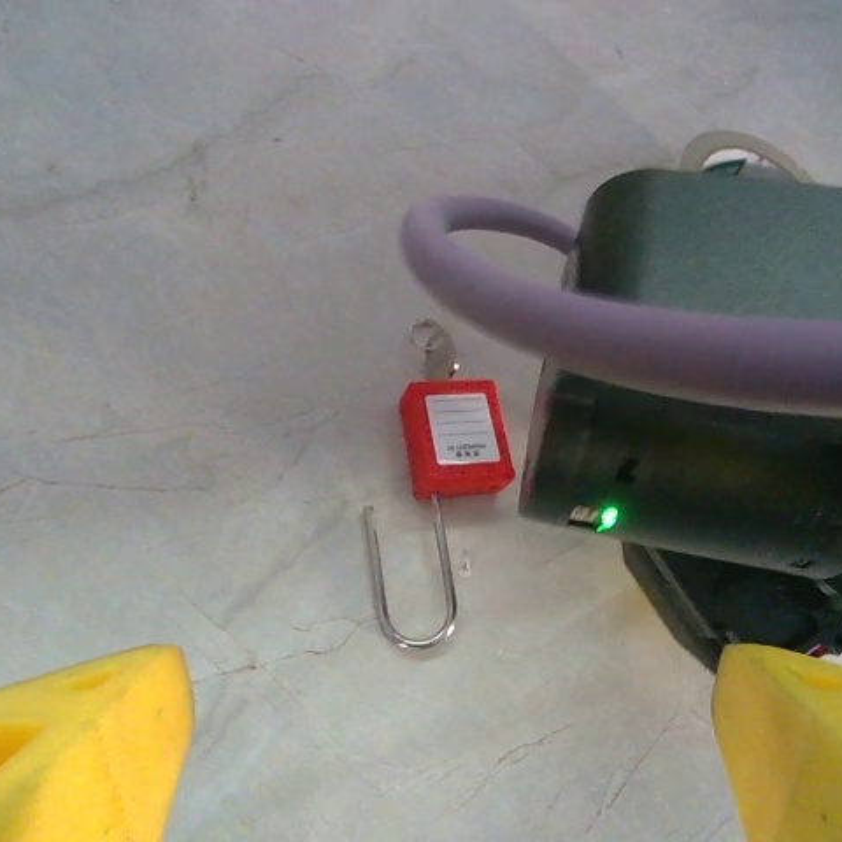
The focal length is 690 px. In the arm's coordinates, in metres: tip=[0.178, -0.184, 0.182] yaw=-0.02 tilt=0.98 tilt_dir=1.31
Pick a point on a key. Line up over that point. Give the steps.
Key: pixel (432, 342)
Spot straight below the gripper: (288, 745)
Error right in the picture ≈ 0.048 m
Error up in the picture ≈ 0.168 m
Picture right, in the arm's axes = (cos(yaw), sin(yaw)) = (cos(-0.02), sin(-0.02)) = (1.000, -0.020)
Picture up, in the arm's axes = (-sin(yaw), cos(yaw)) = (0.020, 1.000)
Move = error right · picture right + error up · picture up = 0.048 · (1.000, -0.020) + 0.168 · (0.020, 1.000) = (0.051, 0.167) m
New position = tip + move = (0.178, -0.184) + (0.051, 0.167) = (0.229, -0.017) m
Length of the move = √(0.051² + 0.167²) = 0.175 m
Already lined up (within 0.02 m)? 0.175 ≥ 0.02, so no
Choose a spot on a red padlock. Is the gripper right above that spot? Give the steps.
Red padlock: pixel (455, 441)
Spot straight below the gripper: (288, 745)
Error right in the picture ≈ 0.052 m
Error up in the picture ≈ 0.111 m
Picture right, in the arm's axes = (cos(yaw), sin(yaw)) = (cos(-0.02), sin(-0.02)) = (1.000, -0.020)
Picture up, in the arm's axes = (-sin(yaw), cos(yaw)) = (0.020, 1.000)
Move = error right · picture right + error up · picture up = 0.052 · (1.000, -0.020) + 0.111 · (0.020, 1.000) = (0.054, 0.110) m
New position = tip + move = (0.178, -0.184) + (0.054, 0.110) = (0.232, -0.074) m
Length of the move = √(0.054² + 0.110²) = 0.123 m
Lined up (within 0.02 m)? 0.123 ≥ 0.02, so no
